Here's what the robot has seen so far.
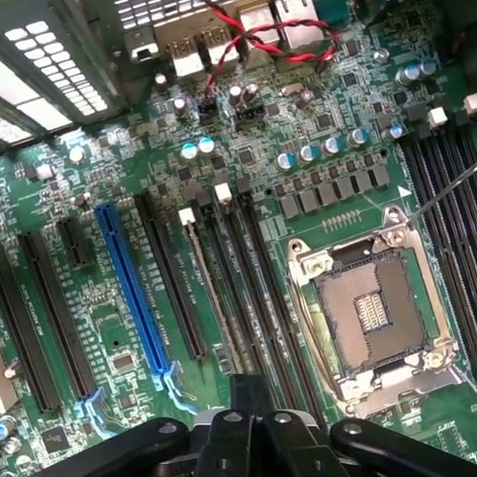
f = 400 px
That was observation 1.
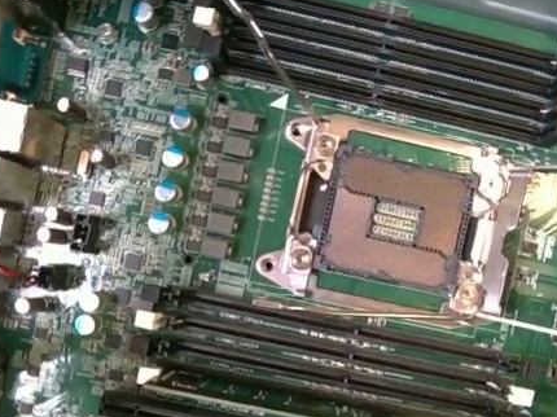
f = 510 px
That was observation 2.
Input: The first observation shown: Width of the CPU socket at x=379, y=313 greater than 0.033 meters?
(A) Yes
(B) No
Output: A
